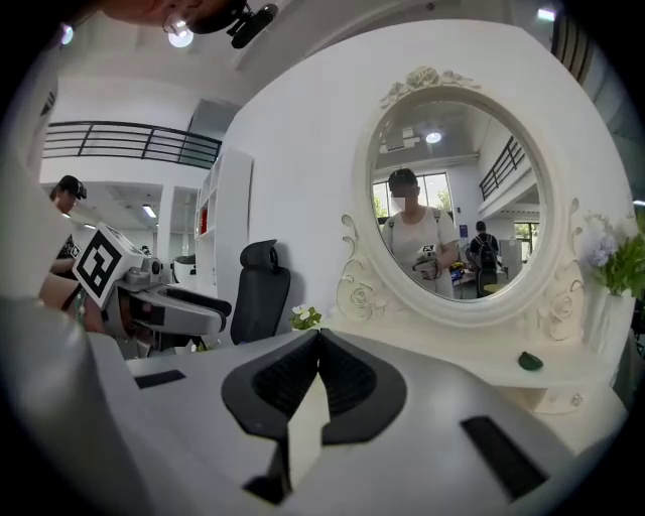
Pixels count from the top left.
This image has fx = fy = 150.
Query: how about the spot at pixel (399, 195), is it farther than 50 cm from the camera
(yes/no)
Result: no
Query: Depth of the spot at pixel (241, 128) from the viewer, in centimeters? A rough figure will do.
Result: Around 155 cm.
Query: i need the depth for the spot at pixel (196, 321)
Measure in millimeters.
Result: Roughly 114 mm.
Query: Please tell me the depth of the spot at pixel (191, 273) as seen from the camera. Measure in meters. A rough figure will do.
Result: That's 1.66 m.
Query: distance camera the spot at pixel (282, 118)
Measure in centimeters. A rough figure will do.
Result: I'd say 84 cm.
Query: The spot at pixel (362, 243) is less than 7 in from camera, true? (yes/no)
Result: no
